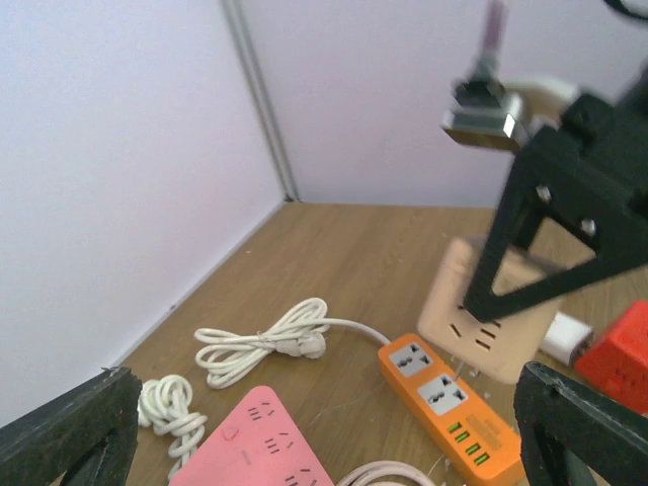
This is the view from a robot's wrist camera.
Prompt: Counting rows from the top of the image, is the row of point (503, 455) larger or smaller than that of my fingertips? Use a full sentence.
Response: The row number is larger for point (503, 455).

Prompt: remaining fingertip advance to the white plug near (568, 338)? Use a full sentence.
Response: The forward offset of the white plug near (568, 338) from the gripper's fingertips along the gripper's pointing direction is 23.4 cm.

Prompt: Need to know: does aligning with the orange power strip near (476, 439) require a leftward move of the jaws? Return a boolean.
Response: False

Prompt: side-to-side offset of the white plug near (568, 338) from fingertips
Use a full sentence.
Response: To line the gripper up with the white plug near (568, 338), it needs to move 23.7 cm right.

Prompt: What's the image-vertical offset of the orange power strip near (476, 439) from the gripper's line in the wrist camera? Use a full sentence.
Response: Relative to where the jaws point in the wrist view, the orange power strip near (476, 439) is 20.4 cm down.

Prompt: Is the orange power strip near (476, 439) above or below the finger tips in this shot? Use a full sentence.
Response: The orange power strip near (476, 439) appears below the finger tips in the shot.

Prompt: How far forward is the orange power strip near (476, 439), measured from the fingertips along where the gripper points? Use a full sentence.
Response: The orange power strip near (476, 439) lies ahead of the gripper tips, along the gripper axis, by 14.8 cm.

